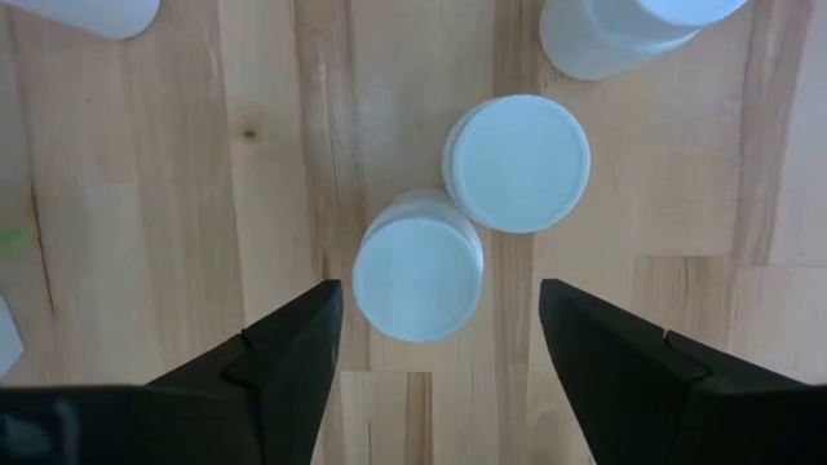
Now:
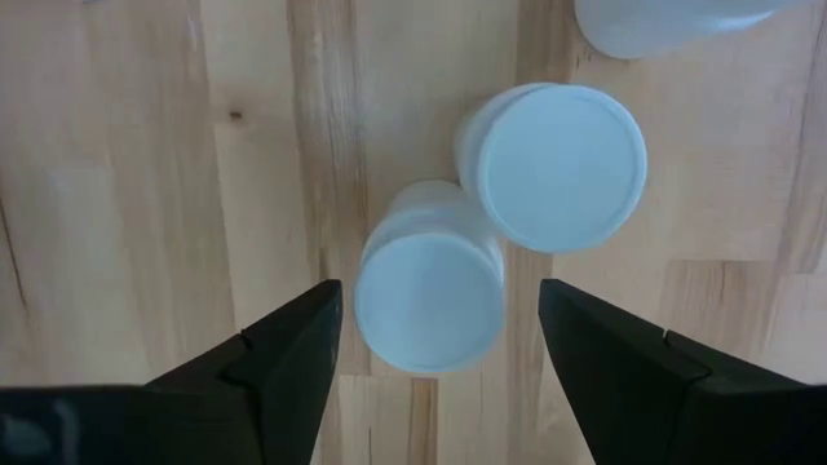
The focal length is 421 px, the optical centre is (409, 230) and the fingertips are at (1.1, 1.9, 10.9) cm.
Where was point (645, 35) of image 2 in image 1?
[596, 58]
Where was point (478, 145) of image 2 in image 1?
[453, 144]
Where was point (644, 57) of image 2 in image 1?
[604, 79]
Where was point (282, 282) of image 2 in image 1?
[287, 283]
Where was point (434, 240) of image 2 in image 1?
[421, 224]
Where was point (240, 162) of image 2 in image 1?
[253, 175]
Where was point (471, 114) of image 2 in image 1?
[452, 126]
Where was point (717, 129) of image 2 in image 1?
[669, 139]
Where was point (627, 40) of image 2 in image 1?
[583, 62]
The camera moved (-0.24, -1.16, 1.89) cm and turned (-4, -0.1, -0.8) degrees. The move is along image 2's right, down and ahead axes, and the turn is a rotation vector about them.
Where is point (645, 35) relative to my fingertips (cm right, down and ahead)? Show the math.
Same point in image 1: (596, 58)
Lens distortion: small
Without the rotation = (596, 58) rotated by (4, 0.1, 0.8) degrees = (605, 25)
Shift in x = 605 - 645 = -40 px
Pixels from centre = 605 - 409 = 196 px
Depth = (focal length * move right - pixels from centre * move ahead) / shift = (421 * (-0.24) - 196 * 1.89) / (-40) = (-101.04 - 370.44) / (-40) = -471.48 / (-40) = 11.8 cm
Right of the camera = (x - centre x) * depth / focal length = (645 - 409) * 11.8 / 421 = 6.6 cm
Down from the camera = (y - centre y) * depth / focal length = (35 - 230) * 11.8 / 421 = -5.5 cm
Offset = (right, down, depth) - fingertips = (6.6, -5.5, 11.8) - (1.1, 1.9, 10.9) = (5.5, -7.4, 0.9) cm
Between the fingers? no
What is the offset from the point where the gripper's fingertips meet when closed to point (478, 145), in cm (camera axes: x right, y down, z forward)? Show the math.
Same point in image 1: (453, 144)
Lens distortion: small
Without the rotation = (453, 144) rotated by (4, 0.1, 0.8) degrees = (456, 114)
Shift in y = 114 - 145 = -31 px
Pixels from centre = 114 - 230 = -116 px
Depth = (focal length * move down - pixels from centre * move ahead) / shift = (421 * (-1.16) - (-116) * 1.89) / (-31) = (-488.36 - (-219.24)) / (-31) = -269.12 / (-31) = 8.7 cm
Right of the camera = (x - centre x) * depth / focal length = (478 - 409) * 8.7 / 421 = 1.4 cm
Down from the camera = (y - centre y) * depth / focal length = (145 - 230) * 8.7 / 421 = -1.8 cm
Offset = (right, down, depth) - fingertips = (1.4, -1.8, 8.7) - (1.1, 1.9, 10.9) = (0.3, -3.7, -2.2) cm
Between the fingers? no
